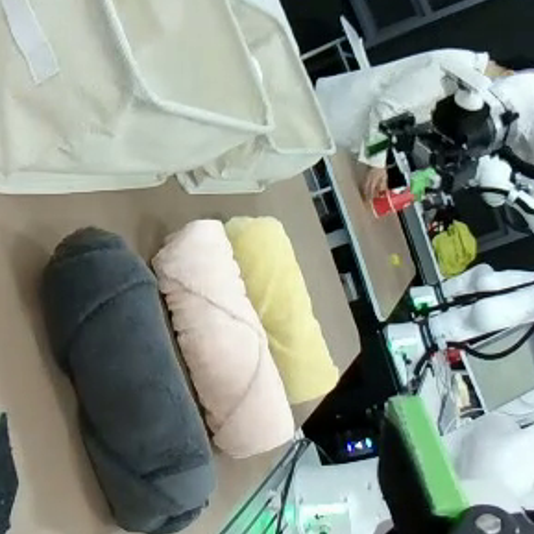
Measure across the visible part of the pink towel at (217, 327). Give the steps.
Actual size ≈ 20.9 cm
Opposite edges: (181, 229), (263, 451)
Size in the image = √((263 − 181)² + (451 − 229)²) = 237 px
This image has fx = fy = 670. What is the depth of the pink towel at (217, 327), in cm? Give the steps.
Distance = focal length × actual size / size in the image = 670 × 20.9 / 237 = 59.1 cm
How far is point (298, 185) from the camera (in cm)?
119.2
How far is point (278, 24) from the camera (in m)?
0.941
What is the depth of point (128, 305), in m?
0.431
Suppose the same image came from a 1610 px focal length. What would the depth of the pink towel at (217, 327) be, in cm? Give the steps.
Distance = focal length × actual size / size in the image = 1610 × 20.9 / 237 = 142.0 cm
